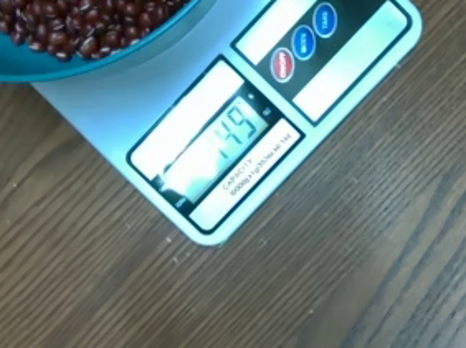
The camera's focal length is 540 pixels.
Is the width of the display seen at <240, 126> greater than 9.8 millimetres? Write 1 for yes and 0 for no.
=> 1
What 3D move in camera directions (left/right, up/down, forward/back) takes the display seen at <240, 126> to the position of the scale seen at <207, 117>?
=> Left: 16 millimetres / up: 4 millimetres / forward: 0 millimetres
